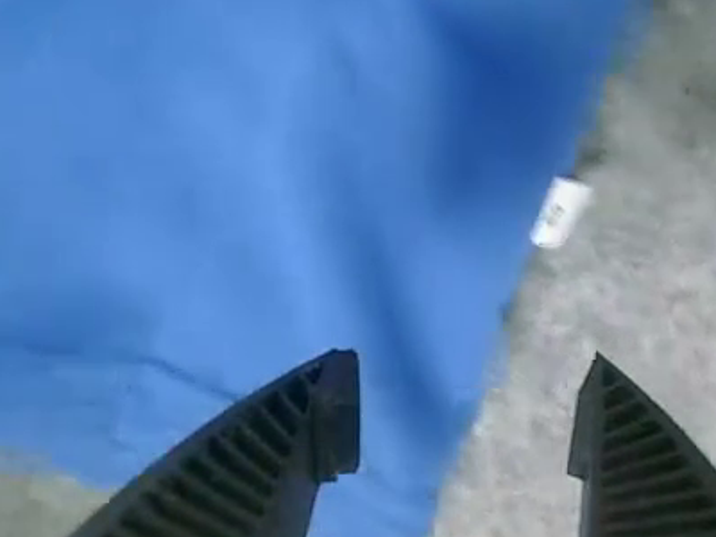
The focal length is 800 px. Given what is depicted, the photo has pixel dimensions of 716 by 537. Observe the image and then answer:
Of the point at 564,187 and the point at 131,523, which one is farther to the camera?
the point at 564,187

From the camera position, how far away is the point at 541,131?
0.169 metres

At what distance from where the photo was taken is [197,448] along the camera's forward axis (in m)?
0.105

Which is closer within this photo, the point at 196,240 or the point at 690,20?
the point at 690,20

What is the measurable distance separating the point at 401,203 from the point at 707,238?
2.61 inches

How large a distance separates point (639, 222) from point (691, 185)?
0.013m

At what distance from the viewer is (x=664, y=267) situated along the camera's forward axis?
17.1 centimetres

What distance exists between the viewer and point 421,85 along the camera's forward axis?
0.171m

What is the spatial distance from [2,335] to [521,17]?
0.472 ft

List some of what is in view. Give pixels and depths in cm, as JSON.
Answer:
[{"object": "small white tag", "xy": [555, 210], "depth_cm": 17.3}, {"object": "blue shirt", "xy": [219, 85], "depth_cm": 17.9}]

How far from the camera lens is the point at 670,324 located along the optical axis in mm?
174

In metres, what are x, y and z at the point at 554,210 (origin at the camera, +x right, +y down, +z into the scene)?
(0.043, -0.013, 0.173)

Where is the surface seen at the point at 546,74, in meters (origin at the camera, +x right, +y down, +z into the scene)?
(0.039, -0.041, 0.166)

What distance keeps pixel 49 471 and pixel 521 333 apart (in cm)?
12.5

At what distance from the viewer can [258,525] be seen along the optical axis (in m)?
0.093

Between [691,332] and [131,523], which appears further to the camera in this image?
[691,332]

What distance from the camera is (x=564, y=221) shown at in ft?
0.567

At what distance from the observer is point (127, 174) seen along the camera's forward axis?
188 millimetres
